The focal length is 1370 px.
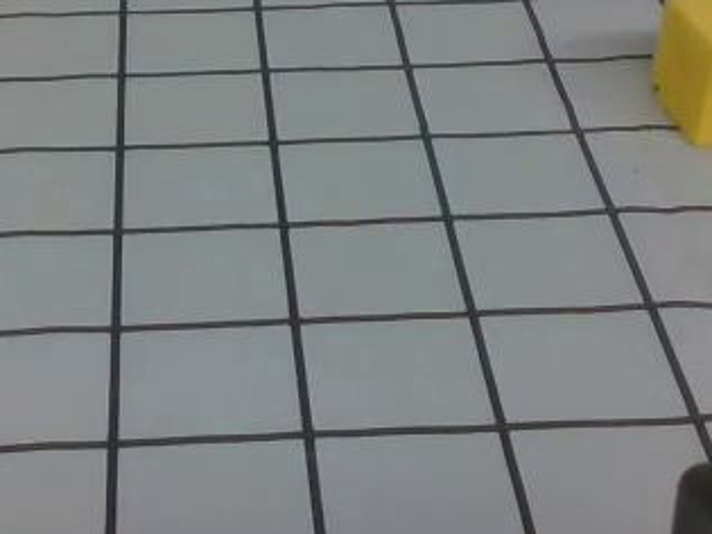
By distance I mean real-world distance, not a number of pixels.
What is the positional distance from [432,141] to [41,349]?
161mm

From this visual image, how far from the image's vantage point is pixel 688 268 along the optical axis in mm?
433

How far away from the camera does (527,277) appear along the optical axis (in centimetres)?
42.7

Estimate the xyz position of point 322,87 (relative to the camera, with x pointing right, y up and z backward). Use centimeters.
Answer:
(-1.2, 6.6, -50.1)

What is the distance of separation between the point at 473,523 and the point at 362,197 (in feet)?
0.44

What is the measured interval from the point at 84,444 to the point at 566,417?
13.1 cm

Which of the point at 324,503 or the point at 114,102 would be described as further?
the point at 114,102

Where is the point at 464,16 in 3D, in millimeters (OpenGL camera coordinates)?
(43, 99, -543)

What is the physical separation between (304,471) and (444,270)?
92 mm

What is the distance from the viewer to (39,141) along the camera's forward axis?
0.47 metres

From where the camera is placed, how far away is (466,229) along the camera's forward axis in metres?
0.44

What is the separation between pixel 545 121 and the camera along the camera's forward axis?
19.29 inches

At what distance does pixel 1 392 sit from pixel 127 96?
0.15m

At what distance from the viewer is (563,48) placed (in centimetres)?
52.8

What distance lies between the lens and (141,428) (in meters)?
0.37

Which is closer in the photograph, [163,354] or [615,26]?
[163,354]

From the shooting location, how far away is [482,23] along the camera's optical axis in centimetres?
53.9

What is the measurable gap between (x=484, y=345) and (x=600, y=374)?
0.03m

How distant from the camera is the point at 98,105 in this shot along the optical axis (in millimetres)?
486

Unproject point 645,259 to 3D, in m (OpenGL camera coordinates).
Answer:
(0.089, 0.003, -0.436)

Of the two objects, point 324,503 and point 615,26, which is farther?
point 615,26
